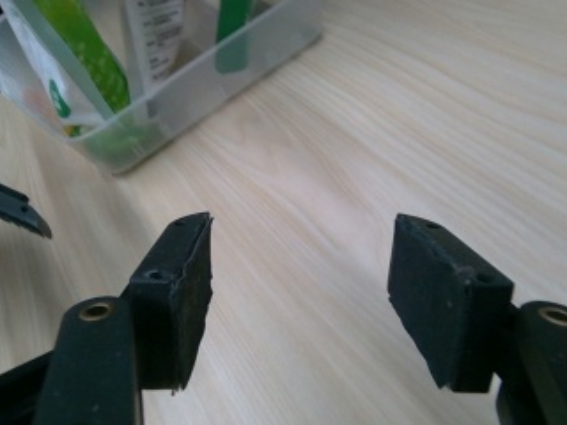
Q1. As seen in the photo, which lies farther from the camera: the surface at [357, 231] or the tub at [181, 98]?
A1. the tub at [181, 98]

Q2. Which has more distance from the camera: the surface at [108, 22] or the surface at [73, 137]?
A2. the surface at [108, 22]

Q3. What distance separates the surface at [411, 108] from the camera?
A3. roughly 25 cm

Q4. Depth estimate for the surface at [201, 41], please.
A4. roughly 29 cm

